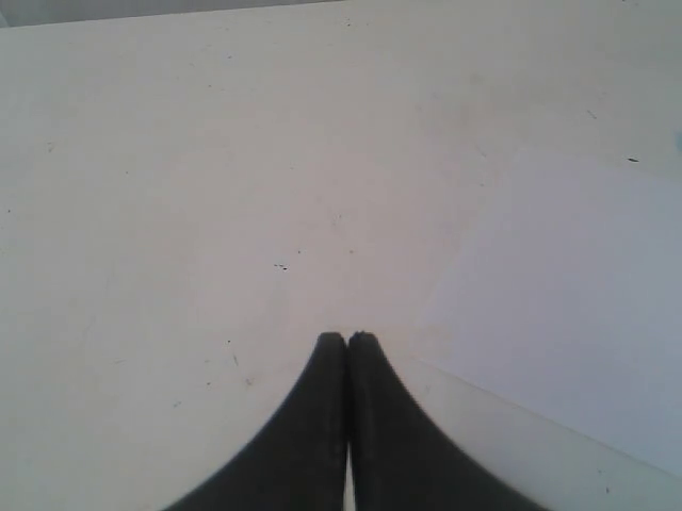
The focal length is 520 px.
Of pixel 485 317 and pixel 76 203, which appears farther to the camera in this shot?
pixel 76 203

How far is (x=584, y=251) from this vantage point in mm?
318

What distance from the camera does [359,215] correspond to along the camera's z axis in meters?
0.356

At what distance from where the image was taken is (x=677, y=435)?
23.3cm

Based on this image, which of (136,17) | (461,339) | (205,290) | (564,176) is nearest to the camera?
(461,339)

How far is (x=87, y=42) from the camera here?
0.611m

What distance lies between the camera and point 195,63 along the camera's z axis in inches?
21.62

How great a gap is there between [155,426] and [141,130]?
286 mm

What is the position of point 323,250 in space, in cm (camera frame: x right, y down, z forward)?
(-1.1, 1.2, 33.2)

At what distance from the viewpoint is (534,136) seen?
16.24 inches

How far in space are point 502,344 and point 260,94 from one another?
12.94 inches

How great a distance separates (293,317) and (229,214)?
0.350 feet

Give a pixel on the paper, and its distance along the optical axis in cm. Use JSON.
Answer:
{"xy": [577, 308], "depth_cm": 28.8}

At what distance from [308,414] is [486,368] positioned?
201mm

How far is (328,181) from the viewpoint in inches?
15.21

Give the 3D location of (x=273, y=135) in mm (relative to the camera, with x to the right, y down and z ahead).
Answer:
(-56, -80, 438)

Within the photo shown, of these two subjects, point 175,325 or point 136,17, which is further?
point 136,17

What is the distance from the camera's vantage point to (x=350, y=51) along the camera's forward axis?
55.1cm
